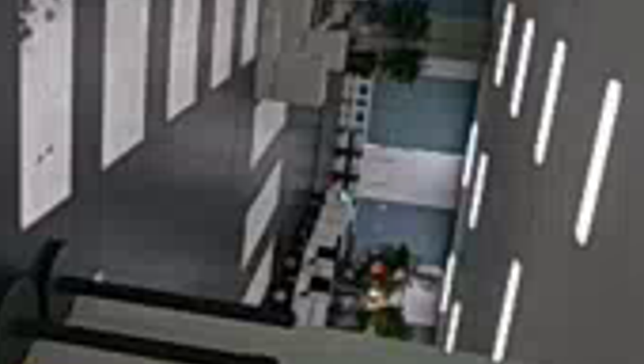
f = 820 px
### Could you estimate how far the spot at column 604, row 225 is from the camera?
From the viewpoint of this photo, the spot at column 604, row 225 is 6.08m away.

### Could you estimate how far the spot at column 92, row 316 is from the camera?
From the viewpoint of this photo, the spot at column 92, row 316 is 3.21m away.

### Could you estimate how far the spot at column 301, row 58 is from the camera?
From the viewpoint of this photo, the spot at column 301, row 58 is 6.92m away.

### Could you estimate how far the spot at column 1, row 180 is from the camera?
From the viewpoint of this photo, the spot at column 1, row 180 is 2.39m away.

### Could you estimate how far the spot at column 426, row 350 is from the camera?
From the viewpoint of this photo, the spot at column 426, row 350 is 3.18m away.

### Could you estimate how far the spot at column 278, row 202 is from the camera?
From the viewpoint of this photo, the spot at column 278, row 202 is 9.29m away.

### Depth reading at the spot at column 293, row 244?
The camera sees the spot at column 293, row 244 at a depth of 10.89m.

